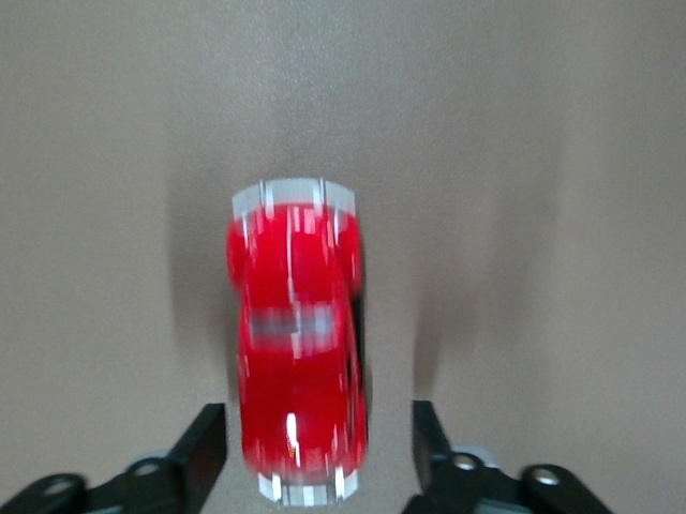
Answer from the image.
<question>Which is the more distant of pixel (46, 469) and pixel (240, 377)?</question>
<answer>pixel (46, 469)</answer>
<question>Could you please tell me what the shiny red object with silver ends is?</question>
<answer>It is a toy car, seen from above.</answer>
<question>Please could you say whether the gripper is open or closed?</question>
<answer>The gripper is open, with a wide gap between its two fingers.</answer>
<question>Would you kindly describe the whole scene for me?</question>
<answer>A red toy car with silver bumpers sits on a plain greyish-beige surface, seen from above and slightly blurred. Two black gripper fingers with metal screws reach in from the bottom corners, and soft shadows fall across the surface.</answer>
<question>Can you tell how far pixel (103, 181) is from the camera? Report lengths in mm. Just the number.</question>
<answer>152</answer>
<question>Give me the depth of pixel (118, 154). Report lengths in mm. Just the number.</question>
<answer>151</answer>
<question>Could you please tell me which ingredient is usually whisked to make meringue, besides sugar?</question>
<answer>Egg whites</answer>
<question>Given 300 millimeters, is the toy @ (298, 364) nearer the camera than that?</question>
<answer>Yes</answer>
